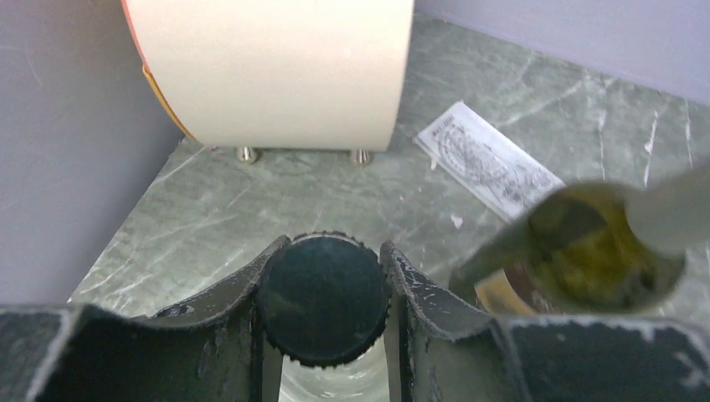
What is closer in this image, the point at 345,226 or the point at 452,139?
the point at 345,226

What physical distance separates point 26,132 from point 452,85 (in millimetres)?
423

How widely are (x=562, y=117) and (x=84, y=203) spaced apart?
0.527 m

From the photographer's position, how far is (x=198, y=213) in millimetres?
384

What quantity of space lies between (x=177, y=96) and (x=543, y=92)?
0.412 meters

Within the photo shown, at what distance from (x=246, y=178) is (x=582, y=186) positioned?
1.055ft

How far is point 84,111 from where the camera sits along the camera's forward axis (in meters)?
0.313

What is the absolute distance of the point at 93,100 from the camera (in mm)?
317

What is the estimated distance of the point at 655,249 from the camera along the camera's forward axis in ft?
0.487

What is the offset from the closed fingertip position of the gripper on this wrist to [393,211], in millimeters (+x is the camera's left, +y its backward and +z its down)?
(-47, -236, -9)

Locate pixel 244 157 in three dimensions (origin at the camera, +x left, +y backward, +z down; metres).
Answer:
(0.122, -0.399, -0.051)

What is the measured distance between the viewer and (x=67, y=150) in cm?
31.1

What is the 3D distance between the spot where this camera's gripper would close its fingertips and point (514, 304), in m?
0.134

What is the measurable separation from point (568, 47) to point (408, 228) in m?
0.318

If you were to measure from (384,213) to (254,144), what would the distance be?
15.0 centimetres

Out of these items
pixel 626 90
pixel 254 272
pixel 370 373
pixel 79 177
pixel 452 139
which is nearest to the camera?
pixel 254 272

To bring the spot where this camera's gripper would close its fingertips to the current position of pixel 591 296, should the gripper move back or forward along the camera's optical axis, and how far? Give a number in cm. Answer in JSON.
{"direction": "forward", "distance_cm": 2.4}

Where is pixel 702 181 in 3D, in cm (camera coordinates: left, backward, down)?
(-11.4, -11.7, -0.7)

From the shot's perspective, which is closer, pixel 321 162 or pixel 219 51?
pixel 219 51

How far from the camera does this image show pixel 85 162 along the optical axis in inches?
13.02

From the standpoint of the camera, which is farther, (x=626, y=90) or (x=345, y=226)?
(x=626, y=90)

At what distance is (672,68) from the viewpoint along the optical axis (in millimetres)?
420

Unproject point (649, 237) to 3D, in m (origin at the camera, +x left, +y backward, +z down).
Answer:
(-0.118, -0.143, 0.014)

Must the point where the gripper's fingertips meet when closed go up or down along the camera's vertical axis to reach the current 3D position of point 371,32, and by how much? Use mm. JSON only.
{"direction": "up", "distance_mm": 120}

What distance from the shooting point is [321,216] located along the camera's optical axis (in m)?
0.383

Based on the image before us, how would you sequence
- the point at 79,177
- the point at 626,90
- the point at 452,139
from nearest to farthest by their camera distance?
the point at 79,177 → the point at 452,139 → the point at 626,90

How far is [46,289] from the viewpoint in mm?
337
